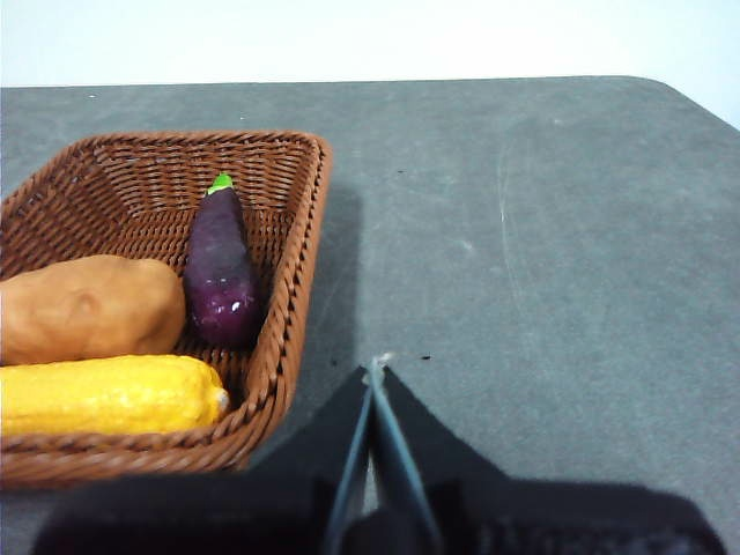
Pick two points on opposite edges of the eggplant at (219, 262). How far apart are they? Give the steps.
Actual span ~ 3.4 cm
Edge pixels: (185, 268), (248, 258)
Span in the image = sqrt((248 - 185)**2 + (268 - 258)**2) = 64 px
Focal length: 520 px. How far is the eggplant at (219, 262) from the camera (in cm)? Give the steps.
Distance from the camera = focal length * actual span / span in the image = 520 * 3.4 / 64 = 27.6 cm
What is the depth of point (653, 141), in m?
0.532
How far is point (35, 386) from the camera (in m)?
0.213
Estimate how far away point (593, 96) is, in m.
0.652
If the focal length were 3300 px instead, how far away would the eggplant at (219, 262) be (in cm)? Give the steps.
Distance from the camera = focal length * actual span / span in the image = 3300 * 3.4 / 64 = 175.3 cm
